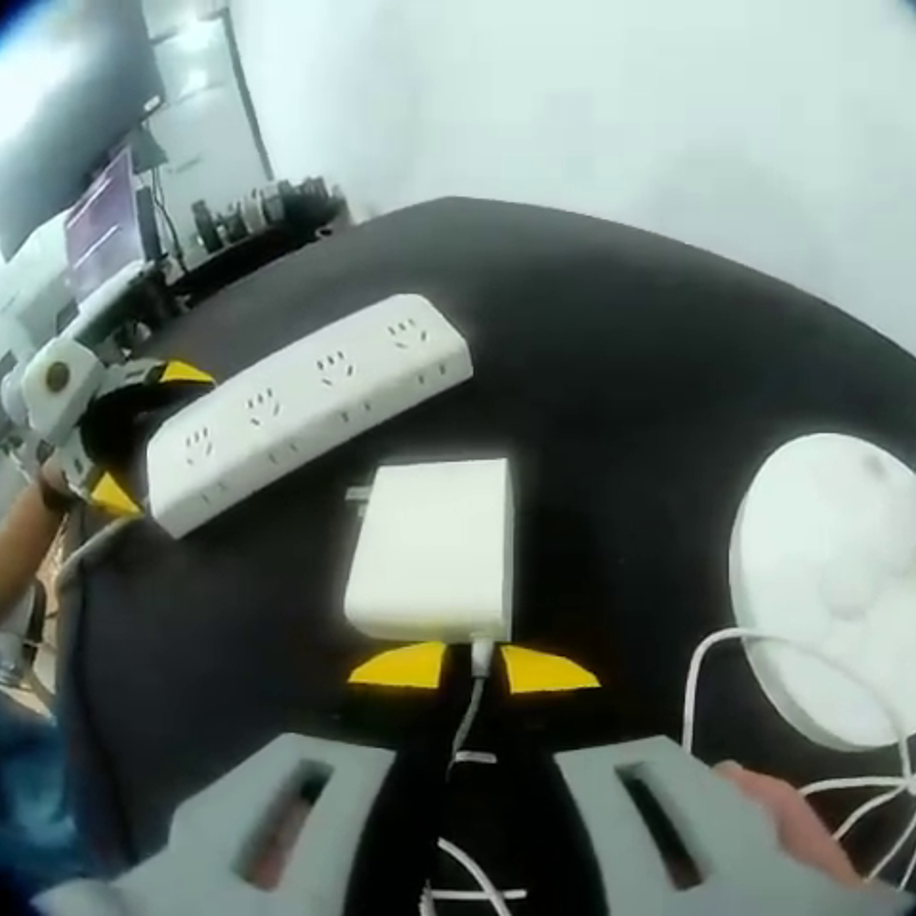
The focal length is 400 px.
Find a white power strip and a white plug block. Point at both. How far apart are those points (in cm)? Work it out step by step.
White power strip: at (392, 353), depth ≈ 20.8 cm
White plug block: at (430, 577), depth ≈ 12.0 cm
Difference across the image ≈ 9.8 cm
Depth difference = 20.8 − 12.0 = 8.8 cm
Straight-line distance = √(difference across the image² + depth difference²) = √(9.8² + 8.8²) = 13.2 cm
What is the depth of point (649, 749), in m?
0.055
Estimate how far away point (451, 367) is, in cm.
21.4
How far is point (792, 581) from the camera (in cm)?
10.6
